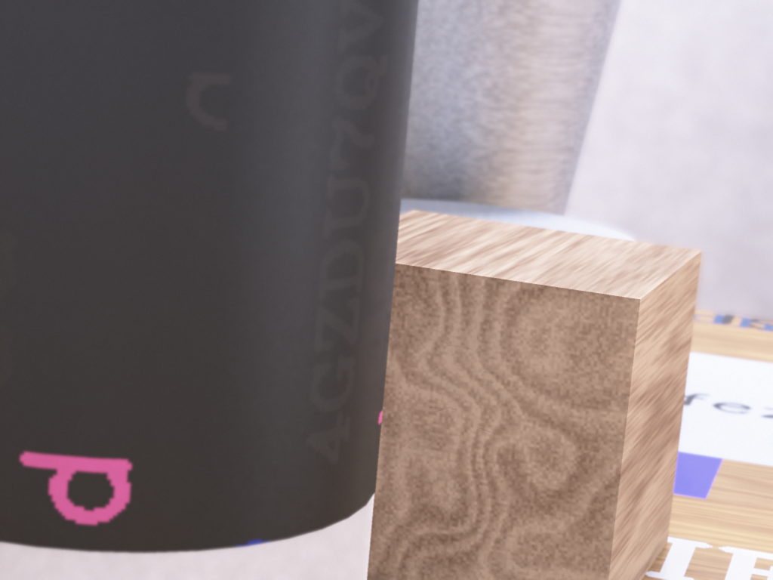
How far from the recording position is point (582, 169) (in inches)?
104.26

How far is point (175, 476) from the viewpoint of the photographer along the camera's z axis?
18.6 centimetres

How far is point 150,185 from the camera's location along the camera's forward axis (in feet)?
0.588

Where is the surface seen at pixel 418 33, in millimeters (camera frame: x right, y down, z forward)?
(8, -63, 475)

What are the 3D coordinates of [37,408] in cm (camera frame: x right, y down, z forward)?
(-3.3, 1.1, 18.3)

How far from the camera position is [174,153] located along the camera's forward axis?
0.179 meters

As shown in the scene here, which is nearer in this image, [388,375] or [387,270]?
[387,270]

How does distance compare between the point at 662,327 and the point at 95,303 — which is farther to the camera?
the point at 662,327

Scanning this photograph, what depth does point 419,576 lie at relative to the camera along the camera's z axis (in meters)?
0.294

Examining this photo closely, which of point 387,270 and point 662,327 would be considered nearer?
point 387,270

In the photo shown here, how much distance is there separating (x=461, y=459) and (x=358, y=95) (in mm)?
109

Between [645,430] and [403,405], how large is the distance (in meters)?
0.038

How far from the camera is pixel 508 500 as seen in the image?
287mm

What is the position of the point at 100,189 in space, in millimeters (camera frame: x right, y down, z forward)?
(-27, -9, 179)

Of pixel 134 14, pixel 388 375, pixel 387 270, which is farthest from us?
pixel 388 375

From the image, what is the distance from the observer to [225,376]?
186 mm

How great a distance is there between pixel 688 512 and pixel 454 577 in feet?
0.246

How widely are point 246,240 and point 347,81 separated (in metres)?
0.019

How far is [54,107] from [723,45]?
245.4cm

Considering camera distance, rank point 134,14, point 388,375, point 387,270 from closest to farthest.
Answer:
point 134,14 < point 387,270 < point 388,375

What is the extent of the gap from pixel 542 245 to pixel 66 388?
144mm

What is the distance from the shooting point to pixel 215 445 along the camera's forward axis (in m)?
0.187

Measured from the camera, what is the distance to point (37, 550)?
7.31 inches
